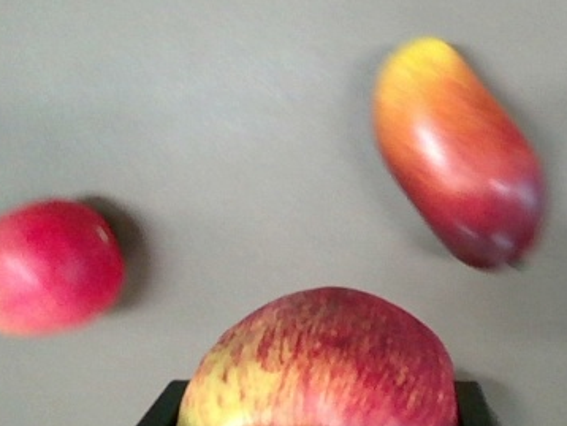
Query: Say how far the oval red-and-yellow mango at [461, 151] is from point [425, 252].
(A) 8.4 cm (B) 1.9 cm (C) 3.9 cm
Result: (A)
Query: Does the camera see the apple at [317, 412] from a shorter distance than point [409, 59]?
(A) Yes (B) No
Result: (A)
Query: Need to know the nearer one: point [547, 179] or the oval red-and-yellow mango at [461, 151].
(A) the oval red-and-yellow mango at [461, 151] (B) point [547, 179]
Result: (A)
Query: Please determine how far apart point [409, 59] and point [346, 222] are.
(A) 10.4 cm (B) 5.5 cm
Result: (A)
Query: Does the gap between the lens and point [425, 252] exceed 63 cm?
(A) Yes (B) No
Result: (B)
Query: Which is at a greater distance from the camera, point [388, 171] or point [498, 135]?
(A) point [498, 135] (B) point [388, 171]
Result: (B)
